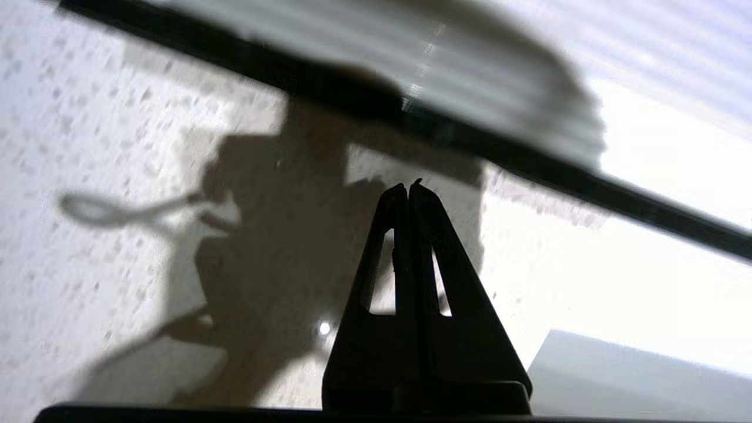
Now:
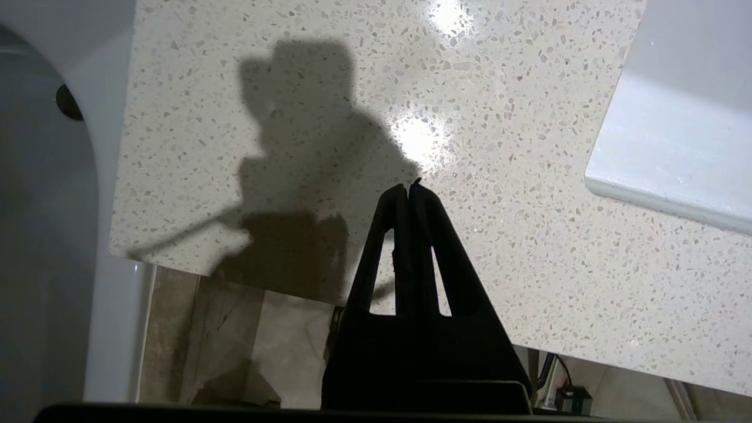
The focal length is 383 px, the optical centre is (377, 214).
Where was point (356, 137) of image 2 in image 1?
[224, 359]
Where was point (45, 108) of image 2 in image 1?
out of view
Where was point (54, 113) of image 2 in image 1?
out of view
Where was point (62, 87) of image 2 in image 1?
out of view
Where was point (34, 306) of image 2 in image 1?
out of view
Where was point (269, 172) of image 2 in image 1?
[114, 392]
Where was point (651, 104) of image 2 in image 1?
[598, 327]
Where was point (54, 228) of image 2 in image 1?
out of view
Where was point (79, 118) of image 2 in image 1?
out of view
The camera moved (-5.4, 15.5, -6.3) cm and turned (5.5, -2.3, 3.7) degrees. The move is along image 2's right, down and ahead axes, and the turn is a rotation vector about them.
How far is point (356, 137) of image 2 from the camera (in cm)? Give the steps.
Match in image 1: (224, 359)
Lens distortion: small
Without the rotation = (224, 359) rotated by (-5.5, 2.3, -3.7) degrees = (246, 410)
Shift in y = 410 − 137 = 273 px
Pixels from centre = 410 − 214 = 196 px
Depth = (focal length × move down − pixels from centre × move ahead) / shift = (383 × 15.5 − 196 × (-6.3)) / 273 = (5936.5 − (-1234.8)) / 273 = 7171.3 / 273 = 26.3 cm
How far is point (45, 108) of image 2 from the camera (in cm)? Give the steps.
Match in image 1: out of view, so can't triangulate
Estimated depth ≈ 51.2 cm
